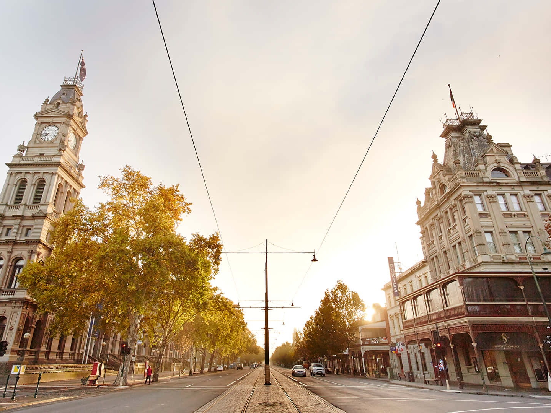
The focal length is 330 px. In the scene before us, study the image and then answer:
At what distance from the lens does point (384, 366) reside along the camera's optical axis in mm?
49402

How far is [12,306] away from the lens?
101ft

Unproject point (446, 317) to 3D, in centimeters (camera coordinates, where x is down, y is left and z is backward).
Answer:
(920, -1392, -2841)

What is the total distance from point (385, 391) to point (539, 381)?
12255 millimetres

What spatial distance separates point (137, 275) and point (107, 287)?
3672mm

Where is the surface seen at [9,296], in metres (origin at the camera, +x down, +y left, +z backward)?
(9.29, 27.63, -31.23)

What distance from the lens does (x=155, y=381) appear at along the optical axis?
29.1 metres

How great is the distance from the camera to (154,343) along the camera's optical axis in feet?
103

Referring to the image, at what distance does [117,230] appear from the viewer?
922 inches

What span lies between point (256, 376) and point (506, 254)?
103 ft

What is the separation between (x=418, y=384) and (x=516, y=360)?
7.63 meters

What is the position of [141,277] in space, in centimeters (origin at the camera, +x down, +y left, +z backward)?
(536, 1022, -2359)

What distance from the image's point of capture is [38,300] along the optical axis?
25865 mm

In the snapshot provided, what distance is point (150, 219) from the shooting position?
2556cm

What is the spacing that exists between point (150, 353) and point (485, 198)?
6148cm

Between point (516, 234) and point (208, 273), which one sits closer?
point (208, 273)

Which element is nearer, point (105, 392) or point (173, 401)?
point (173, 401)

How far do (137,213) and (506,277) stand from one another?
2980 centimetres

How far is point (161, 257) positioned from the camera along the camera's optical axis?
77.5ft

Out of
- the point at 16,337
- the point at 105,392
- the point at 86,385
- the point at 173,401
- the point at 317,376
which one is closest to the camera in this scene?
the point at 173,401

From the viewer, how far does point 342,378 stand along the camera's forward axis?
4229 cm

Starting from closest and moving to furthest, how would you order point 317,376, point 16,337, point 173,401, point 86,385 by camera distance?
1. point 173,401
2. point 86,385
3. point 16,337
4. point 317,376

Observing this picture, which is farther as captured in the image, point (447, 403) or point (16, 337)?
point (16, 337)
